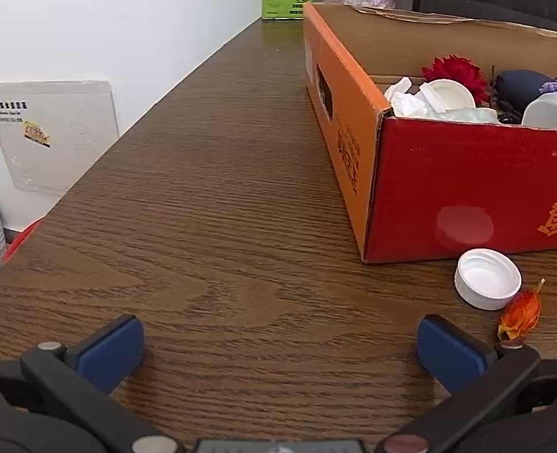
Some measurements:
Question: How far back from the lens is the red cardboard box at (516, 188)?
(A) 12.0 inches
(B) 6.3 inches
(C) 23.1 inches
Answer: B

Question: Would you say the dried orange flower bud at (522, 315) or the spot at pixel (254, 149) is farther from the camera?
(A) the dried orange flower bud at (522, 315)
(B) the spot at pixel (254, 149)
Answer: B

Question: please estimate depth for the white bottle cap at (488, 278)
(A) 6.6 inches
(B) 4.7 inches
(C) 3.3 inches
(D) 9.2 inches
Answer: A

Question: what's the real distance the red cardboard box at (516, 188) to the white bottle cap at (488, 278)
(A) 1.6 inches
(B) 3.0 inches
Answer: A

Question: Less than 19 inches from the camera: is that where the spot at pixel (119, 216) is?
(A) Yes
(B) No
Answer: A

